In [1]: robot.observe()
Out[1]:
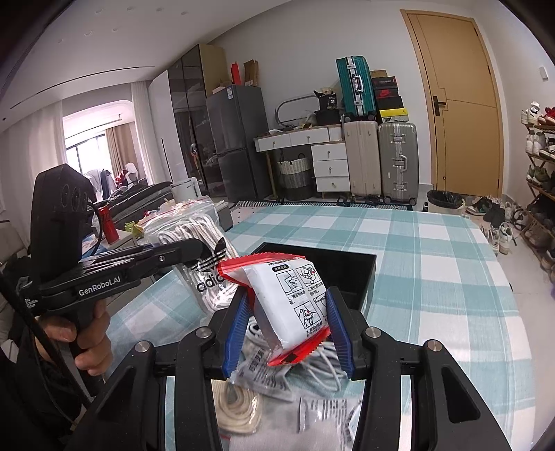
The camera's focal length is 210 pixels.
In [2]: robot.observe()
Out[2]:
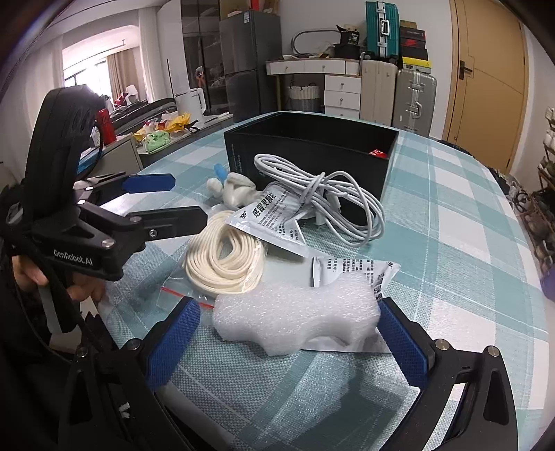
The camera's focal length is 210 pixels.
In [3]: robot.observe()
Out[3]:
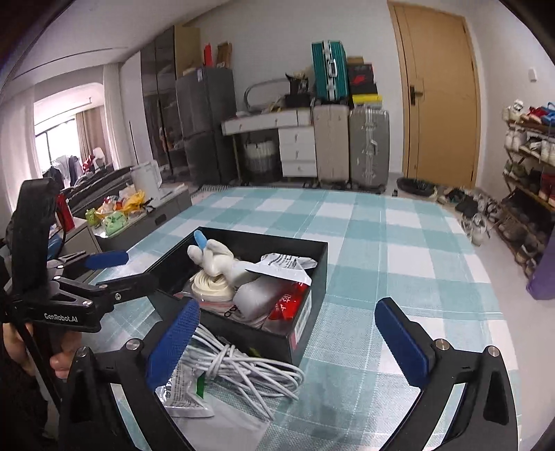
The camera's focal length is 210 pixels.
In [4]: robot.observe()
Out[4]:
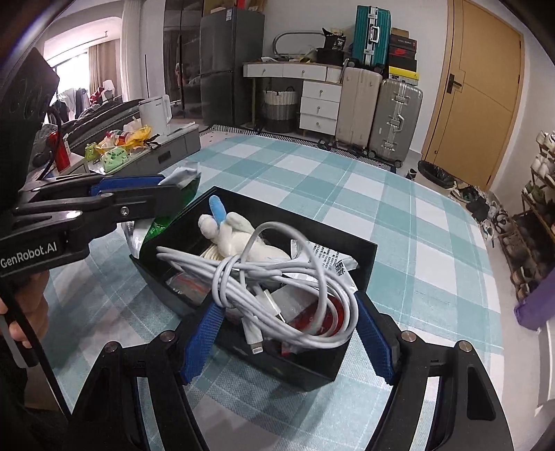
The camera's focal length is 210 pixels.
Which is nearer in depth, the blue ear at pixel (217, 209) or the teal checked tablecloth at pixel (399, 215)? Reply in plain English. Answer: The blue ear is in front.
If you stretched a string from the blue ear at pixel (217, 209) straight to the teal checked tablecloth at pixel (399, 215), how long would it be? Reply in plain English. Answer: It comes to 0.30m.
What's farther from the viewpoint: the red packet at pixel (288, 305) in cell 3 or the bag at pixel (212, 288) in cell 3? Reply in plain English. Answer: The bag lies farther out.
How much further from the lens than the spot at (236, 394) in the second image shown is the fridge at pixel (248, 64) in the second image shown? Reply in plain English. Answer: Approximately 1.60m.
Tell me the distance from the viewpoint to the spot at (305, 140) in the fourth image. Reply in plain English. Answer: Estimated at 1.79m.
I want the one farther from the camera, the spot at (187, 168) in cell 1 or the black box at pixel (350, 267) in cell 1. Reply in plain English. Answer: Looks like the spot at (187, 168) in cell 1.
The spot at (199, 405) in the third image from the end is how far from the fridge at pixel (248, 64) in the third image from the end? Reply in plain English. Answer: About 2.61m.
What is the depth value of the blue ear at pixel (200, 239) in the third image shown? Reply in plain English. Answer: Close to 0.23m.
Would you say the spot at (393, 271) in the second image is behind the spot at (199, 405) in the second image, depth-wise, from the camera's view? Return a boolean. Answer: true
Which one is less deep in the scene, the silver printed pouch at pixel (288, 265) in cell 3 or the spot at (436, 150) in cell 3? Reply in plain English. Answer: The closer one is the silver printed pouch at pixel (288, 265) in cell 3.
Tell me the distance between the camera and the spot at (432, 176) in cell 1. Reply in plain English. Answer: It's roughly 1.85m from the lens.
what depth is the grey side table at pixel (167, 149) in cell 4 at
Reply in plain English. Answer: 0.83m, roughly.
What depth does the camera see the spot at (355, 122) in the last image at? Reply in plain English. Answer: 1.53m.
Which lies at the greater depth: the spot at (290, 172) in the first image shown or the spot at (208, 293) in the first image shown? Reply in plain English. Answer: The spot at (290, 172) in the first image shown lies farther out.
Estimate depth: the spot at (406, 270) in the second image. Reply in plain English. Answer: Around 0.16m.
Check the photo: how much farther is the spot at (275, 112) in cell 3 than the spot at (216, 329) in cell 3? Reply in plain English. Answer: By about 1.55m.
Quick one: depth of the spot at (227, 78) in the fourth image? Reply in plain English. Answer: 1.66m.
